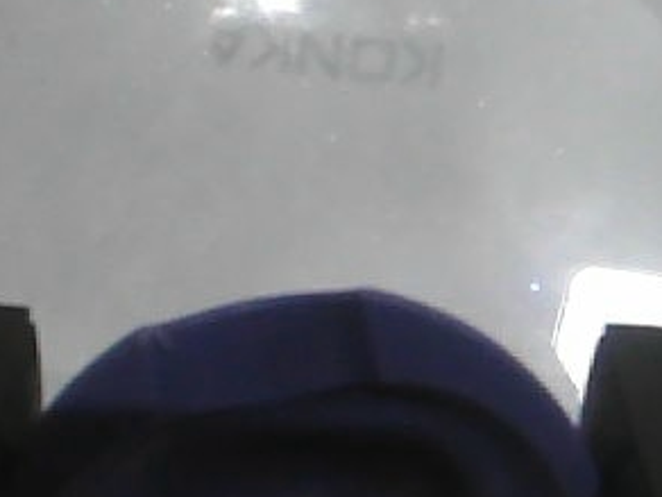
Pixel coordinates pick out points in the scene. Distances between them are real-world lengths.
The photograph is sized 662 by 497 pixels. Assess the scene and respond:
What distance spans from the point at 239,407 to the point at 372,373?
1.3cm

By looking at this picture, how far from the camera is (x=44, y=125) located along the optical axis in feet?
0.497

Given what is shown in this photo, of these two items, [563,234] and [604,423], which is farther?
[563,234]

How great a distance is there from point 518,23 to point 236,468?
77 mm

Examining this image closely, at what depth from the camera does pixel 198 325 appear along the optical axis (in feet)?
0.342

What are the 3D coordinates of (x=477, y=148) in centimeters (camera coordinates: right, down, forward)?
(2.1, -1.4, 15.8)

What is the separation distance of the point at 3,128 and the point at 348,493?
75 millimetres

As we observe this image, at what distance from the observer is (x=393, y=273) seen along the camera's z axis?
16.1cm

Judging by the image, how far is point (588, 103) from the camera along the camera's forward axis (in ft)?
0.514

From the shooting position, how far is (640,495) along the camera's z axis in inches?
3.89

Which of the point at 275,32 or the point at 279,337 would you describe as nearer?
the point at 279,337

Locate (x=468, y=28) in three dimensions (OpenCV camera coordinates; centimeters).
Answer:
(1.9, -3.0, 15.2)

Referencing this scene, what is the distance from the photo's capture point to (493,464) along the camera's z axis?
0.356ft

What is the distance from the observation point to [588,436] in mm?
114

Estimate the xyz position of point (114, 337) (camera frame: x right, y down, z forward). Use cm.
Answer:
(-3.1, 1.2, 16.0)

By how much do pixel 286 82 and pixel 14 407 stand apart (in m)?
0.067

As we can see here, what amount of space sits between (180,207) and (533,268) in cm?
5.2

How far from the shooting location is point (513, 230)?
0.530 feet

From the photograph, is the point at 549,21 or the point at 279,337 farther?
the point at 549,21

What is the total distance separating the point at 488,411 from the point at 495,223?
0.058 metres

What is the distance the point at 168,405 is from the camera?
10.4 cm
